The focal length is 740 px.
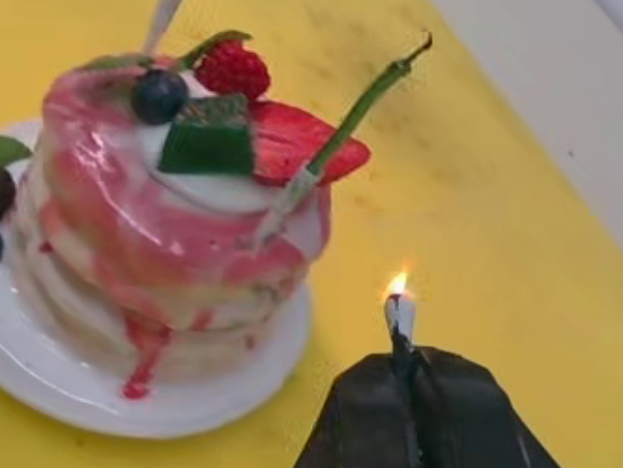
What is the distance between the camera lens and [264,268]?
0.187 metres

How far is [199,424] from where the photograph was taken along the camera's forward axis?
0.682 ft

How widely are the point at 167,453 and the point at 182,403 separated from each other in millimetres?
24

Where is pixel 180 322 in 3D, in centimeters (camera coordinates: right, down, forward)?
(-3.4, 2.3, 18.9)

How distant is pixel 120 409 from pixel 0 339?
0.038 metres

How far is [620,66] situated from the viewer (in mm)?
632

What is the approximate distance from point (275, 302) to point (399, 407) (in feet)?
0.420

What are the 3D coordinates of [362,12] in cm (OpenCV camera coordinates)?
(2.9, -12.7, 43.5)

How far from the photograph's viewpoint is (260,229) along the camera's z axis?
183mm

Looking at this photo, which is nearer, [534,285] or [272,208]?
[272,208]

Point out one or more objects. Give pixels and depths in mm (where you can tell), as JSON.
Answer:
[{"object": "green candle", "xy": [347, 120]}, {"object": "burning match", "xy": [397, 311], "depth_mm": 118}]

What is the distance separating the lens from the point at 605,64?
0.621 metres

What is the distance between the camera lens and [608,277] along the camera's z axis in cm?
39.8

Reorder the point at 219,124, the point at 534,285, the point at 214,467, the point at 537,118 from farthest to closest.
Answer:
1. the point at 537,118
2. the point at 534,285
3. the point at 214,467
4. the point at 219,124

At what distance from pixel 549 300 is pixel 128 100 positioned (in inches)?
9.66

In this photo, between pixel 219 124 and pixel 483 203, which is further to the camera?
pixel 483 203

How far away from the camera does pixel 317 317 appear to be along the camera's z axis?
0.891ft

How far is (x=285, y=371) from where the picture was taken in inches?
9.10
